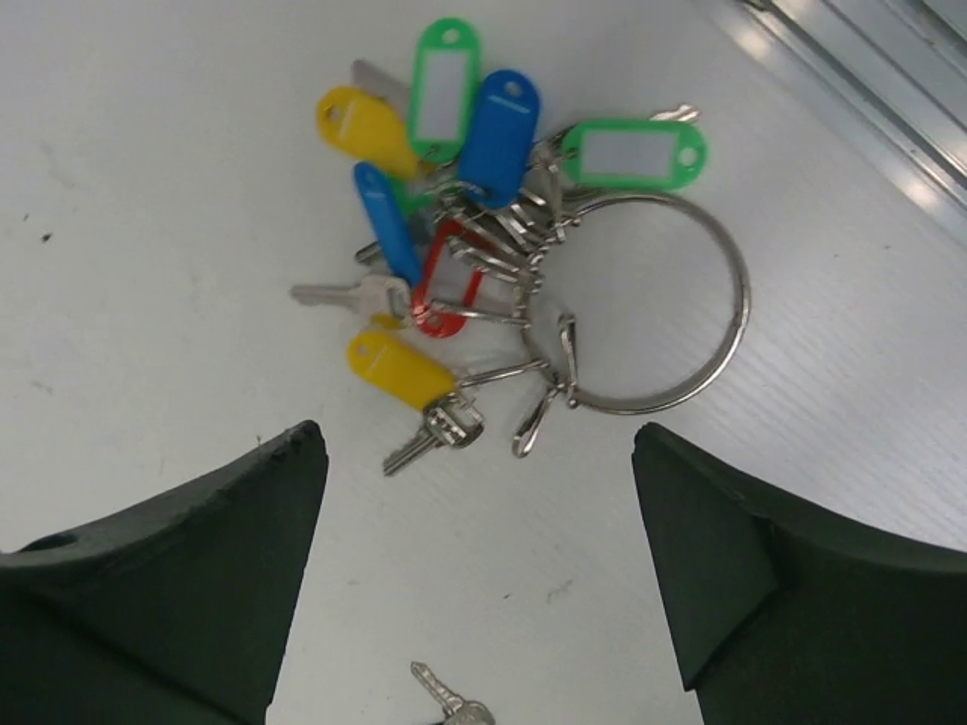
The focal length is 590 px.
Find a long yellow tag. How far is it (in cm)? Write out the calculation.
Pixel: (360, 124)
Edges: (358, 157), (385, 103)
Span in pixels = √((385 - 358)² + (157 - 103)²) = 60 px
Real span ≈ 2.1 cm
Depth = focal length · real span / span in pixels = 590 · 2.1 / 60 = 20.6 cm
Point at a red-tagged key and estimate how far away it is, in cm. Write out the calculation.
Pixel: (447, 278)
Edges: (425, 272), (476, 291)
Span in pixels = √((476 - 425)² + (291 - 272)²) = 54 px
Real span ≈ 2.1 cm
Depth = focal length · real span / span in pixels = 590 · 2.1 / 54 = 22.9 cm
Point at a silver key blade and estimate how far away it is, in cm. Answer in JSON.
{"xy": [444, 695], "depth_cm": 29.2}
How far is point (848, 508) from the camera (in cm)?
22.9
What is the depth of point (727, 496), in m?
0.096
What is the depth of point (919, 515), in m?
0.225
